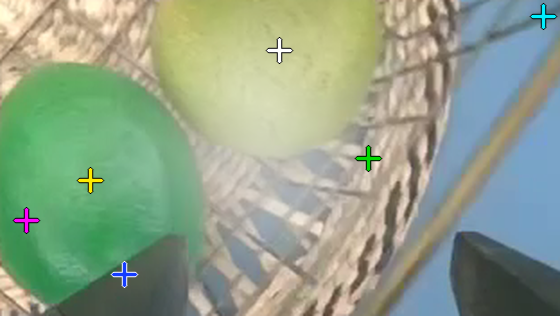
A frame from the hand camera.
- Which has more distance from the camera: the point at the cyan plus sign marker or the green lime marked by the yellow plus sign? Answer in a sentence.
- The point at the cyan plus sign marker is the farther one.
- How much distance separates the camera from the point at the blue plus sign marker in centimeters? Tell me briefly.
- Depth: 8.4 centimetres.
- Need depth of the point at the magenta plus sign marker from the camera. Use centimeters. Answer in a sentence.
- It's roughly 16.4 centimetres from the lens.
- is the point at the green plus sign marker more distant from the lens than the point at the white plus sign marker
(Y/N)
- Y
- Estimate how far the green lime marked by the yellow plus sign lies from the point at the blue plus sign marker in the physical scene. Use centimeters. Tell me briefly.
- Around 8.4 centimetres, point to point.
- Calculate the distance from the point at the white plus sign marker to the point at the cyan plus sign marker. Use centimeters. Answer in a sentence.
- It's about 14.6 centimetres.
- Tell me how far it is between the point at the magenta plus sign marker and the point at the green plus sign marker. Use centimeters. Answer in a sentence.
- That's roughly 12.8 centimetres.
